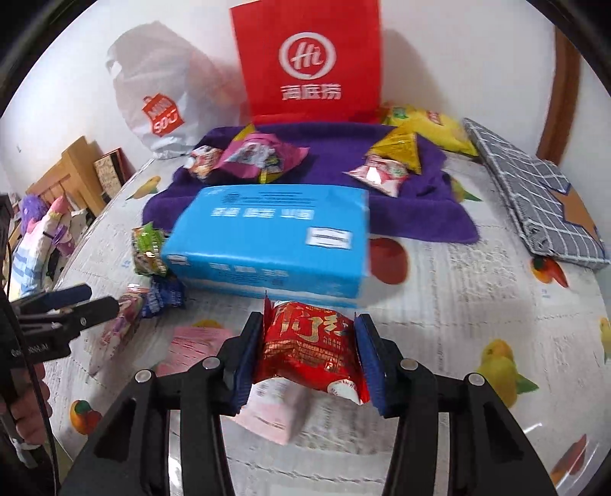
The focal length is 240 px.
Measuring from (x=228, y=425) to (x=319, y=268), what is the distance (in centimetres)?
12.3

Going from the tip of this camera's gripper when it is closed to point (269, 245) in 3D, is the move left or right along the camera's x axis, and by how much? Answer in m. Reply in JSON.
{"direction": "left", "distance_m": 0.028}

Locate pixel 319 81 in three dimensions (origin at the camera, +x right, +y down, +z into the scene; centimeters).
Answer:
(1.3, -27.4, 28.5)

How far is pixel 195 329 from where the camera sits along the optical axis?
159mm

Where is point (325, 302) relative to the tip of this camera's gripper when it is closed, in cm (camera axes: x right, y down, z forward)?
(1.0, -0.5, 4.3)

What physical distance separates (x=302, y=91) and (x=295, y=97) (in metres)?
0.017

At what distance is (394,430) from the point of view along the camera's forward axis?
115mm

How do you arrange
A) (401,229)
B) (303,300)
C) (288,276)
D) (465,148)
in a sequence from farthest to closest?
1. (465,148)
2. (401,229)
3. (303,300)
4. (288,276)

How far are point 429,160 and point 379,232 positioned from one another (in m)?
0.135

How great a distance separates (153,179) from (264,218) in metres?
0.348

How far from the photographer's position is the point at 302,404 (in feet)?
0.439

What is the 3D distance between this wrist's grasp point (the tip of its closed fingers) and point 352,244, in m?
0.054

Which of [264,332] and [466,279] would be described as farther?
[466,279]

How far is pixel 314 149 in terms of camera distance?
1.099 feet

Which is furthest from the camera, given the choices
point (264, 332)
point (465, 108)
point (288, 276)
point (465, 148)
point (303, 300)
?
point (465, 108)

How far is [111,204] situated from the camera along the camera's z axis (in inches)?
12.88

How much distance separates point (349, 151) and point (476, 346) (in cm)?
30.4

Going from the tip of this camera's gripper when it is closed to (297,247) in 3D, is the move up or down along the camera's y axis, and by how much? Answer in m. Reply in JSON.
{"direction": "up", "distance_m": 0.044}

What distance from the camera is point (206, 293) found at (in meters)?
0.195

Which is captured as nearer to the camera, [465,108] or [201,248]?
[201,248]

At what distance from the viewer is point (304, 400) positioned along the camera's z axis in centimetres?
13.6

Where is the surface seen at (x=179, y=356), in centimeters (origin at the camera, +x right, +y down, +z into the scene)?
(-8.9, 6.6, 13.2)

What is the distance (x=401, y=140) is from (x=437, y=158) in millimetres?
77

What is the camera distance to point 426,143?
0.291m

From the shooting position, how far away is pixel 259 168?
0.252 m

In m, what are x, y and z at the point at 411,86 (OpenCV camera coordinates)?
(0.203, -0.350, 0.346)
